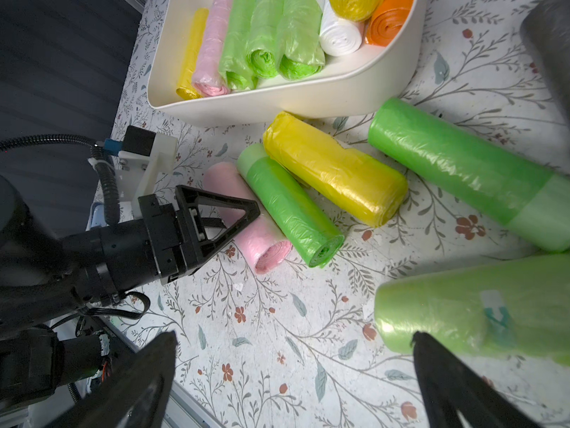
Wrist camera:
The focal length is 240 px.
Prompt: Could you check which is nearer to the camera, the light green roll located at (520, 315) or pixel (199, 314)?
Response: light green roll located at (520, 315)

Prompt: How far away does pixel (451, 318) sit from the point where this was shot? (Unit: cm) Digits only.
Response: 14.3

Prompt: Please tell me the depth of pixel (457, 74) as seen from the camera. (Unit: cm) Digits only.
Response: 20.5

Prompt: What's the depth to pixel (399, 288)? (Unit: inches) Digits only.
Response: 6.7

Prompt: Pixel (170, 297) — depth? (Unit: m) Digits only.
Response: 0.379

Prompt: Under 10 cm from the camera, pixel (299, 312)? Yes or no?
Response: No

